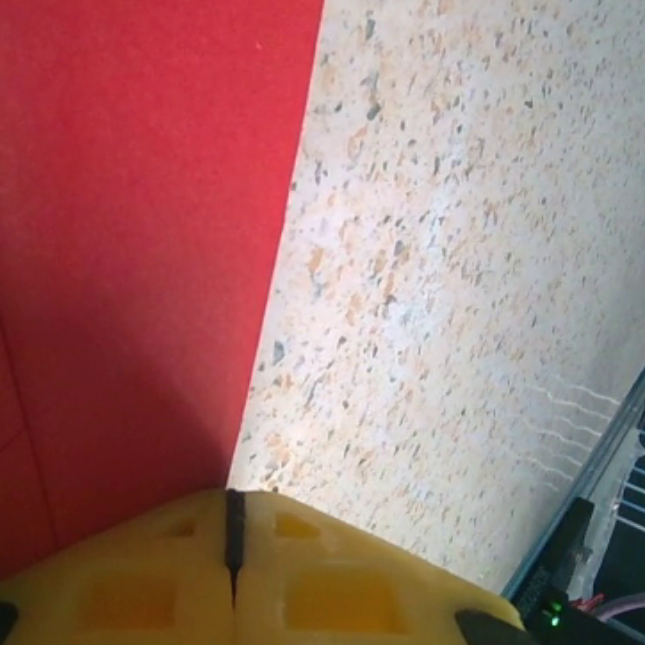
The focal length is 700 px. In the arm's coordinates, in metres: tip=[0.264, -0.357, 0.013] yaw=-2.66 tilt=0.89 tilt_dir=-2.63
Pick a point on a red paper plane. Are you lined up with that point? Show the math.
Red paper plane: at (125, 150)
Spot straight below the gripper: (215, 518)
Error right in the image ~ -0.012 m
Error up in the image ~ 0.053 m
Image right, in the arm's axes = (cos(yaw), sin(yaw)) = (cos(-2.66), sin(-2.66)) = (-0.886, -0.463)
Image up, in the arm's axes = (-sin(yaw), cos(yaw)) = (0.463, -0.886)
Move = error right * image right + error up * image up = -0.012 * (-0.886, -0.463) + 0.053 * (0.463, -0.886) = (0.035, -0.041) m
Goal = tip + move = (0.264, -0.357) + (0.035, -0.041) = (0.299, -0.398) m
Length of the move = sqrt(0.035**2 + (-0.041)**2) = 0.054 m
Lined up (within 0.02 m)? 0.054 >= 0.02, so no
